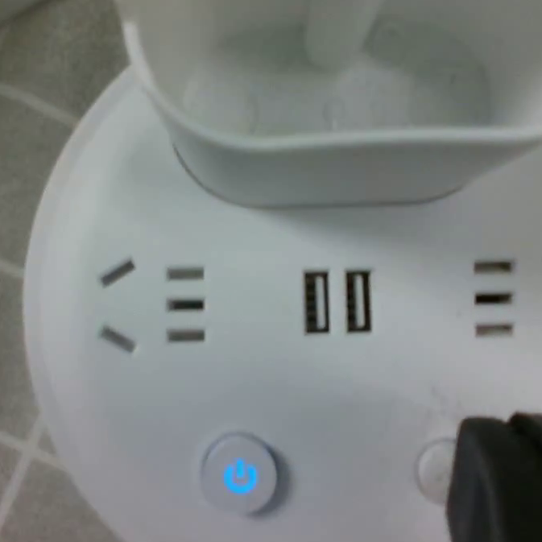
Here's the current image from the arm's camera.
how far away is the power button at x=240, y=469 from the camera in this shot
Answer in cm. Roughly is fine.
15 centimeters
